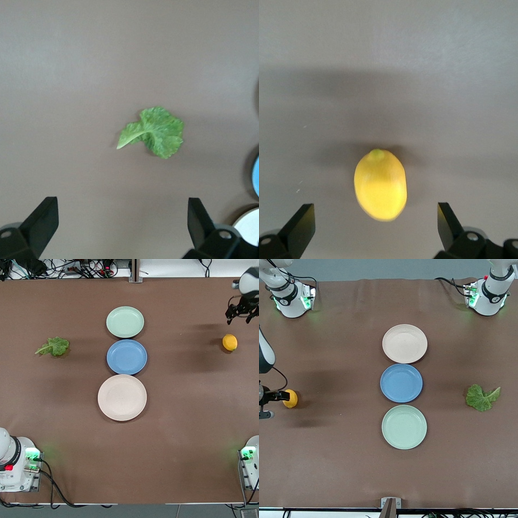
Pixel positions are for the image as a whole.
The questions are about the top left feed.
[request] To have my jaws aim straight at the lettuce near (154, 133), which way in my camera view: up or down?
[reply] up
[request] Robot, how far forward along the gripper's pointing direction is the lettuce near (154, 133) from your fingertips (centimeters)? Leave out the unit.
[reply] 38.2
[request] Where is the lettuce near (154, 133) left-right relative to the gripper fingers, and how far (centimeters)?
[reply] right: 5.2
